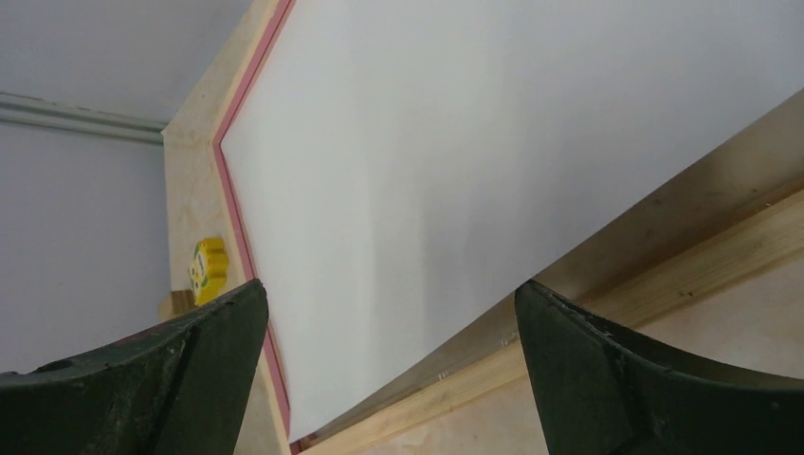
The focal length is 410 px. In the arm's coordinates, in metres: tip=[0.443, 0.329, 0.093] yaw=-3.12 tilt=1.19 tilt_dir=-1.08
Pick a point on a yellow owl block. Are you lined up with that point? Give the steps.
Yellow owl block: at (210, 261)
Spot straight below the gripper: (500, 284)
Offset right in the image ≈ -0.336 m
Offset up in the image ≈ 0.017 m
Image right, in the arm's axes = (cos(yaw), sin(yaw)) = (cos(-3.12), sin(-3.12)) = (-1.000, -0.022)
Image up, in the arm's axes = (-sin(yaw), cos(yaw)) = (0.022, -1.000)
Move = offset right · image right + offset up · image up = -0.336 · (-1.000, -0.022) + 0.017 · (0.022, -1.000) = (0.336, -0.010) m
New position = tip + move = (0.443, 0.329) + (0.336, -0.010) = (0.779, 0.319) m
Length of the move = √(0.336² + (-0.010)²) = 0.336 m
Lined up (within 0.02 m)? 0.336 ≥ 0.02, so no
